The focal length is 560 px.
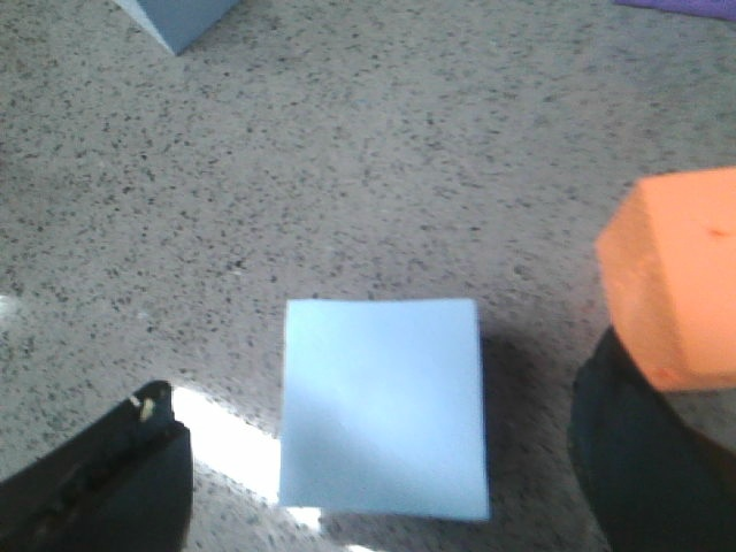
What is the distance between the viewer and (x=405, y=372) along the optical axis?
0.165 meters

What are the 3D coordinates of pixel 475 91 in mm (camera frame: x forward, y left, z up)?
(260, -51, 78)

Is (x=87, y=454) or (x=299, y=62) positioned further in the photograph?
(x=299, y=62)

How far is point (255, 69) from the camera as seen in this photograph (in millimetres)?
281

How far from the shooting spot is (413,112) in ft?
0.858

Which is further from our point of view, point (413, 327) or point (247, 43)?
point (247, 43)

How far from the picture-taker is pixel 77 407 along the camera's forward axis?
237mm

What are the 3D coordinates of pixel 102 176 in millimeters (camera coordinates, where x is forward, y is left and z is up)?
(273, 125, 41)

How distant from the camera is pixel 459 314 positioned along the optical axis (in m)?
0.169

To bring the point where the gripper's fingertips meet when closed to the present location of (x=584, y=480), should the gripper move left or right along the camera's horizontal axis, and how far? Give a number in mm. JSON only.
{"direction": "right", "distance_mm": 40}

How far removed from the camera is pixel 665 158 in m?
0.238

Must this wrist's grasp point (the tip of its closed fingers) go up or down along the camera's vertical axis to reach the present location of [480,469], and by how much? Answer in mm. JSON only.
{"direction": "down", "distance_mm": 24}

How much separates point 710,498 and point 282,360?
0.588 ft

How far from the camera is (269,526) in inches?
8.44

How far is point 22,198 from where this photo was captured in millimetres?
275

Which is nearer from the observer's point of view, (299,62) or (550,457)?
(550,457)

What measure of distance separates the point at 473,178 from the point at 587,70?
0.239 ft

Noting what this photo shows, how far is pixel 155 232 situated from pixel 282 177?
0.063 m

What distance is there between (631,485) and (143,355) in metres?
0.203

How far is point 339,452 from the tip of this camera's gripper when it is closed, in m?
0.050

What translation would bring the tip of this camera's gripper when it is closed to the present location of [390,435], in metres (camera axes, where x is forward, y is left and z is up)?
(0.044, -0.004, -0.017)

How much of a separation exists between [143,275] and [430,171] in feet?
0.446

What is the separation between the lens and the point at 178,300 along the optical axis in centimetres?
24.7

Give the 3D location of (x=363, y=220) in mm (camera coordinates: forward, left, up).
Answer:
(248, 0, 19)

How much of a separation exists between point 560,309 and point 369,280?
77 mm

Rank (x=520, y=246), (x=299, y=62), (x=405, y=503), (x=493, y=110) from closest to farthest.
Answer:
(x=405, y=503) < (x=520, y=246) < (x=493, y=110) < (x=299, y=62)

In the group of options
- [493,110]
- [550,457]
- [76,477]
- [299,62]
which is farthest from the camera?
[299,62]
